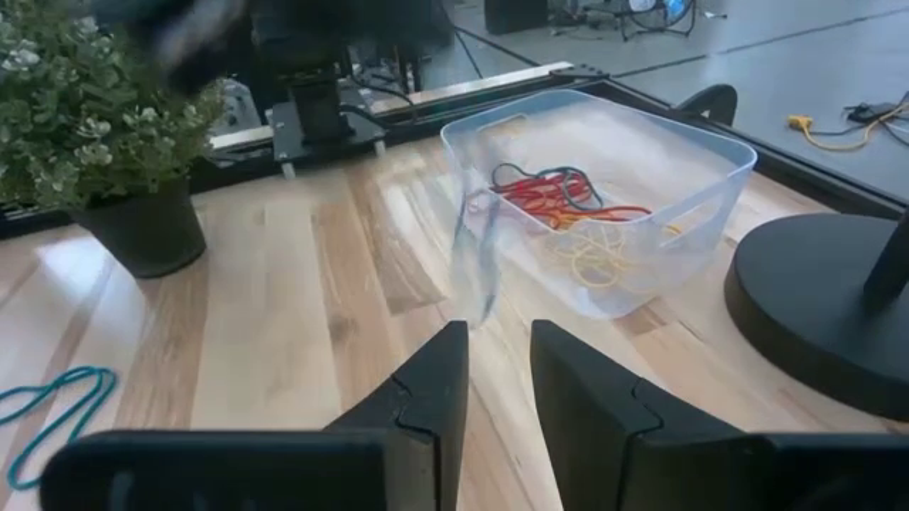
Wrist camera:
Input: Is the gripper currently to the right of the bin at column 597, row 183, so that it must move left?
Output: nope
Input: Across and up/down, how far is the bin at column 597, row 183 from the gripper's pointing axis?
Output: Go 12.2 cm to the right and 3.3 cm down.
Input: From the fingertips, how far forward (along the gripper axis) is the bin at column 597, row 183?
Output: 34.0 cm or so.
